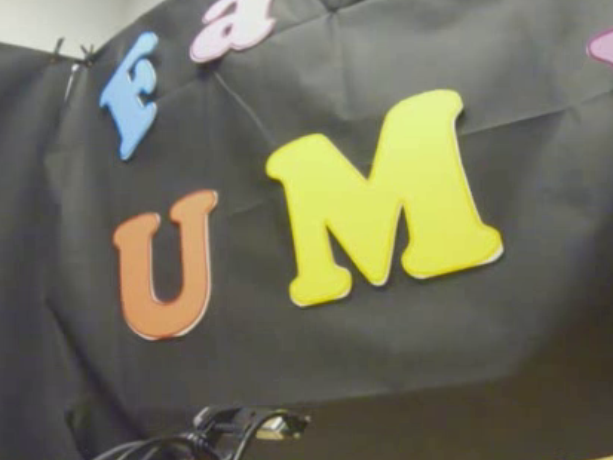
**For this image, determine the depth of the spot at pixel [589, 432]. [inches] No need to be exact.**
19 inches

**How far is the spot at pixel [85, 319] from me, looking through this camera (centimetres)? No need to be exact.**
97 centimetres

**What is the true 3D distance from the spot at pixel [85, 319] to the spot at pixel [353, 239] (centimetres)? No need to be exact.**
66 centimetres

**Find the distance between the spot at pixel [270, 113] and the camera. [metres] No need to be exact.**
0.88 metres

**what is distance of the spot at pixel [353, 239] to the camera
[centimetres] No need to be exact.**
70 centimetres

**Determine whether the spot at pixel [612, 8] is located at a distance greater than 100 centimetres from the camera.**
No

